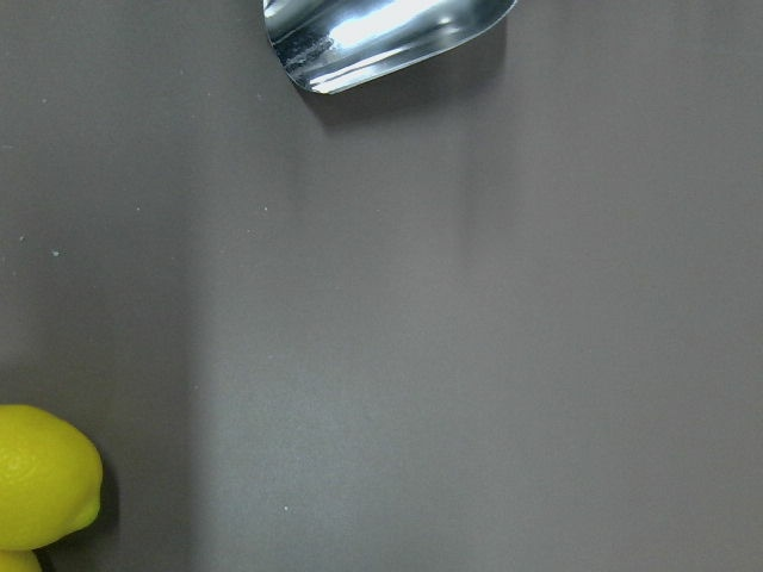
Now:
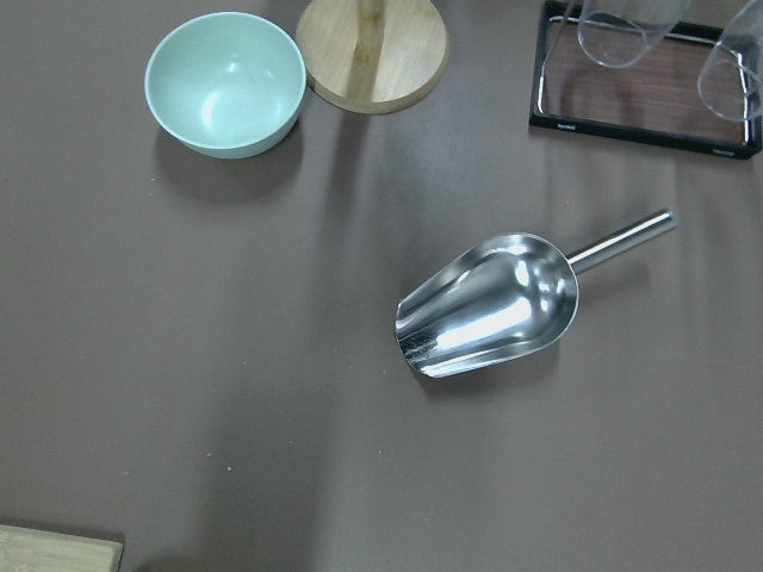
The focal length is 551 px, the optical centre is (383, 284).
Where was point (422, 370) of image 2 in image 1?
[312, 84]
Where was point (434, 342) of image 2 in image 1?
[326, 42]
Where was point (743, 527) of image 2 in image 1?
[722, 256]
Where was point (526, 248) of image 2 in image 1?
out of view
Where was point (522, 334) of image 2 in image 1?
[451, 18]
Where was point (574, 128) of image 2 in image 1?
out of view
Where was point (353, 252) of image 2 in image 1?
out of view
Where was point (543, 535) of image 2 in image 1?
[484, 290]
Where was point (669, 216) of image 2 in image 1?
out of view
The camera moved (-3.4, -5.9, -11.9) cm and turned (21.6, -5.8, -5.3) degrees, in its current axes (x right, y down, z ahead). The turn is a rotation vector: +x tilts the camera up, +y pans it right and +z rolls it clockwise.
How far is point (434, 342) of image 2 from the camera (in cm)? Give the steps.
In image 1: (326, 42)
Lens distortion: small
With the camera's turn undone = (326, 42) rotated by (-21.6, 5.8, 5.3) degrees = (396, 263)
Shift in y = 263 - 342 = -79 px
Pixels from centre = 263 - 284 = -21 px
Depth = (focal length · move down - pixels from centre · move ahead) / shift = (551 · (-5.9) - (-21) · (-11.9)) / (-79) = (-3250.9 - 249.9) / (-79) = -3500.8 / (-79) = 44.3 cm
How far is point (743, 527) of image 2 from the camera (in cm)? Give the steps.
In image 1: (722, 256)
Lens distortion: small
With the camera's turn undone = (722, 256) rotated by (-21.6, 5.8, 5.3) degrees = (823, 517)
Shift in x = 823 - 743 = 80 px
Pixels from centre = 823 - 383 = 440 px
Depth = (focal length · move right - pixels from centre · move ahead) / shift = (551 · (-3.4) - 440 · (-11.9)) / 80 = (-1873.4 - (-5236)) / 80 = 3362.6 / 80 = 42.0 cm
